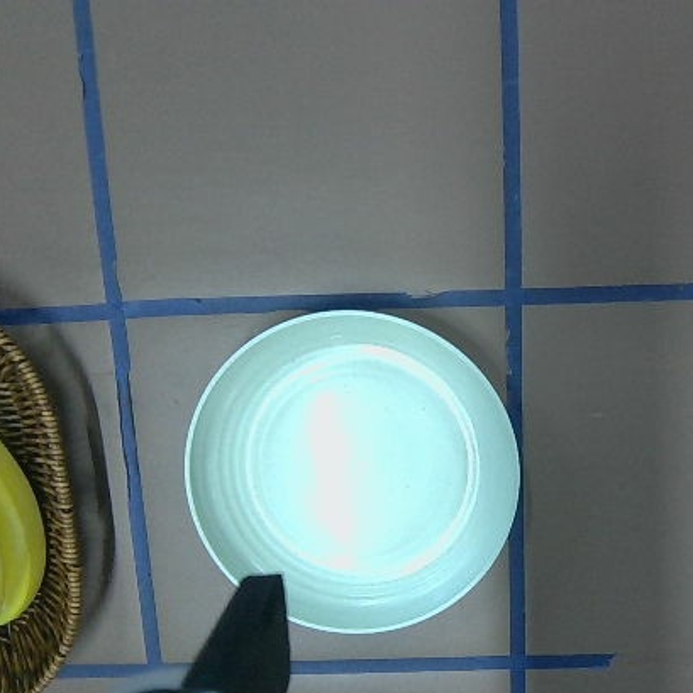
### width check, the empty mint-green plate at (354, 470) vs 4 inches: is it wider
Reply YES or NO.
YES.

### the depth at the empty mint-green plate at (354, 470)?
Approximately 19.2 inches.

